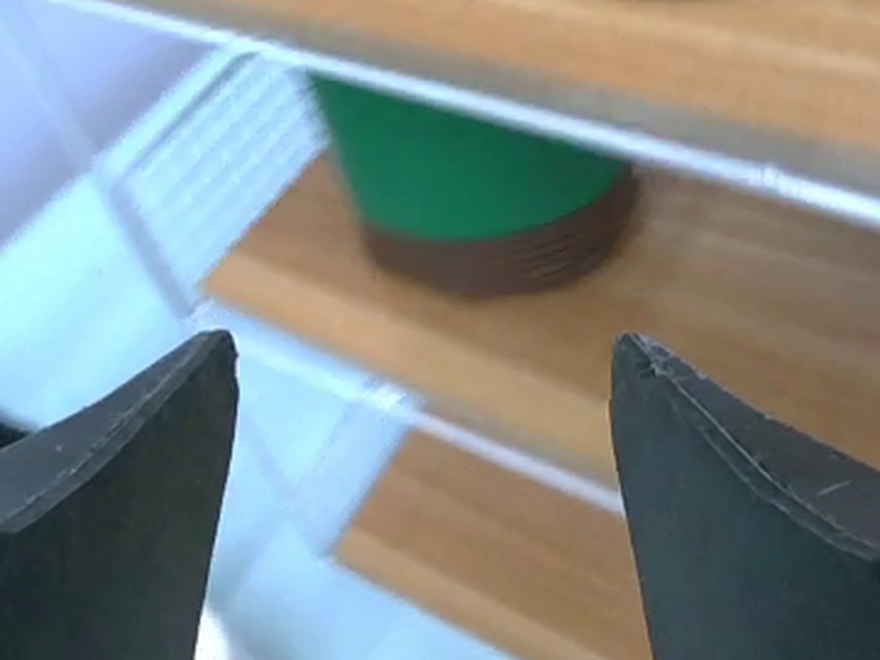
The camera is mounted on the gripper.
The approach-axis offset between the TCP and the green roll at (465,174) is 5.2 inches.
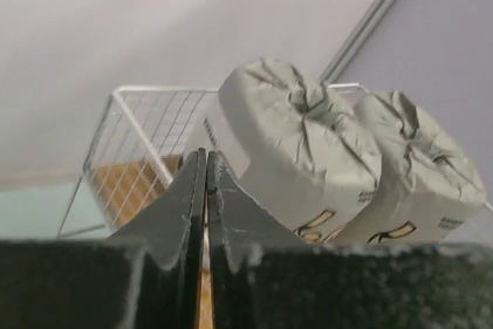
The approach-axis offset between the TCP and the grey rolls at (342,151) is 2.6 inches.
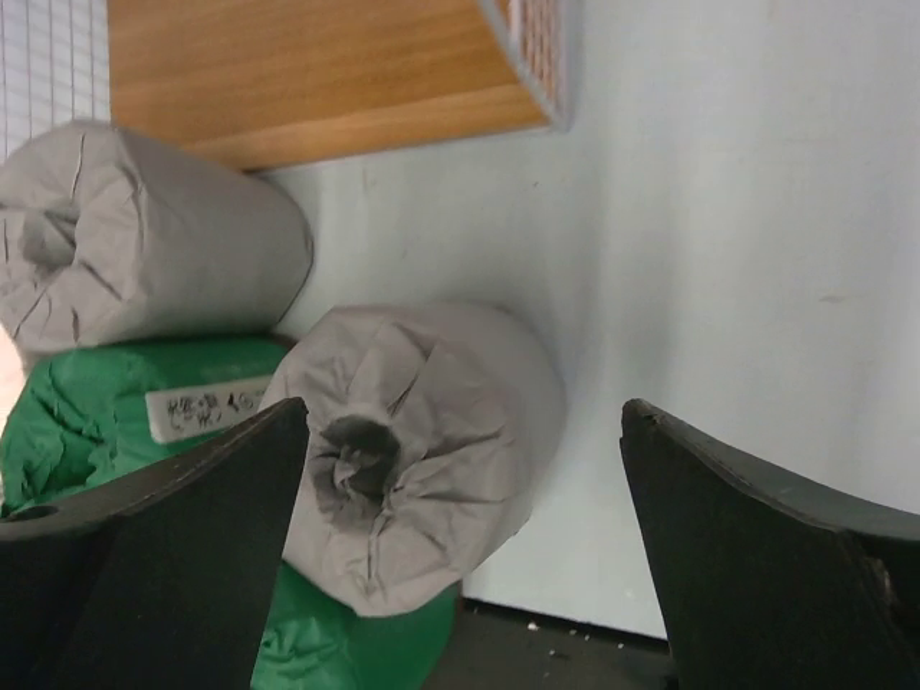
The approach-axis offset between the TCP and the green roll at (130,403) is 1.6 inches.
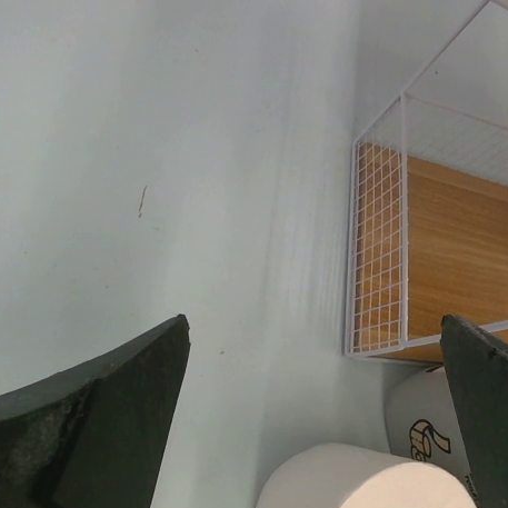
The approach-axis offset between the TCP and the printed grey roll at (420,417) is 1.3 inches.
